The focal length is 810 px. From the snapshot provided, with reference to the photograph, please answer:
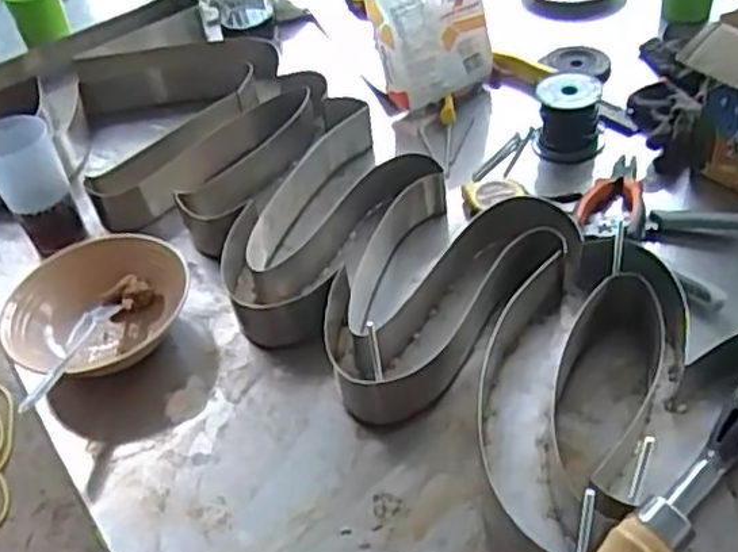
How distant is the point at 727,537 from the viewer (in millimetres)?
564

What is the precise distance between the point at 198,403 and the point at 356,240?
9.18 inches

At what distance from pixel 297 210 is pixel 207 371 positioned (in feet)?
0.797

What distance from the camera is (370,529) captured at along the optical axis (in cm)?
60.1

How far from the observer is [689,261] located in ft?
2.466

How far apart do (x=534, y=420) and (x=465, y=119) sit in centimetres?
46.0

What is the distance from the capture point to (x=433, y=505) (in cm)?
60.5

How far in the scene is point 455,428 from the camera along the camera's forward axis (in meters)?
0.659

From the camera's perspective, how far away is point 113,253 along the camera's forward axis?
0.787 m

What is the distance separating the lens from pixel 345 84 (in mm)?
1122

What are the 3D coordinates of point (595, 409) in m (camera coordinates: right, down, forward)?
(0.182, 0.107, 0.649)

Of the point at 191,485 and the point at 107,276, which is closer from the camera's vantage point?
the point at 191,485

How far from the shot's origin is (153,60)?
3.569 ft

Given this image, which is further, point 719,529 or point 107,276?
point 107,276

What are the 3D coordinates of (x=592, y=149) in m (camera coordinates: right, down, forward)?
(0.249, -0.141, 0.894)

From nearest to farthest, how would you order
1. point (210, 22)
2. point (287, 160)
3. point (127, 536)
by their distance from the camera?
1. point (127, 536)
2. point (287, 160)
3. point (210, 22)

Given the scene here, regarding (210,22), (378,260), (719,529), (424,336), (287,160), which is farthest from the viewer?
(210,22)

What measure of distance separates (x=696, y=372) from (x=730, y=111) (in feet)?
0.984

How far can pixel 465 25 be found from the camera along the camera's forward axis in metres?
0.967

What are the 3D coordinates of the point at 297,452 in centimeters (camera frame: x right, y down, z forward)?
(-5.7, 14.1, 65.2)

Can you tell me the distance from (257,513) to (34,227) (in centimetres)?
43.2

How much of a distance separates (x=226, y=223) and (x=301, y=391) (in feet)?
0.717
